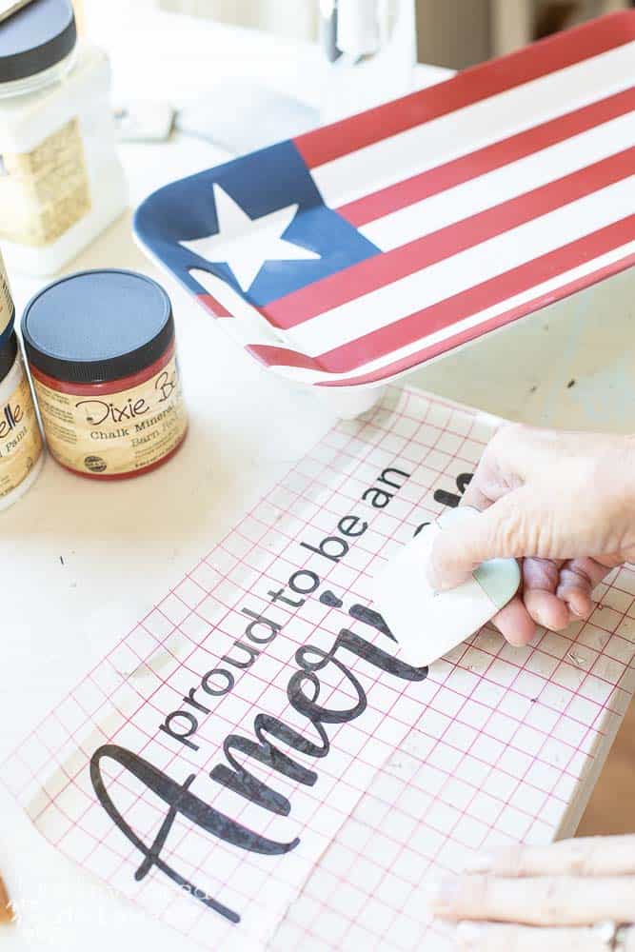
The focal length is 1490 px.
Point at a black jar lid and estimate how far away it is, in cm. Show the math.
Pixel: (98, 326)
Edges: (24, 339), (170, 312)
Size in the image = sqrt((170 - 24)^2 + (339 - 312)^2) = 148 px
True size: about 7.0 cm
Distance = focal length * true size / size in the image = 1490 * 7.0 / 148 = 70.5 cm
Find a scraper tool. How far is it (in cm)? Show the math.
Pixel: (439, 610)
Edges: (393, 633), (513, 559)
Size in the image = sqrt((513 - 393)^2 + (633 - 559)^2) = 141 px
True size: about 6.3 cm
Distance = focal length * true size / size in the image = 1490 * 6.3 / 141 = 66.6 cm
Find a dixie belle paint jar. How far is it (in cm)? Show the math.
Pixel: (106, 373)
Edges: (87, 272), (127, 476)
Size in the image = sqrt((127 - 87)^2 + (476 - 272)^2) = 208 px
True size: about 9.9 cm
Distance = focal length * true size / size in the image = 1490 * 9.9 / 208 = 70.9 cm
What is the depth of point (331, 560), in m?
0.70
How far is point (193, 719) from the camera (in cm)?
64.6
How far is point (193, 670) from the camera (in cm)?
66.2
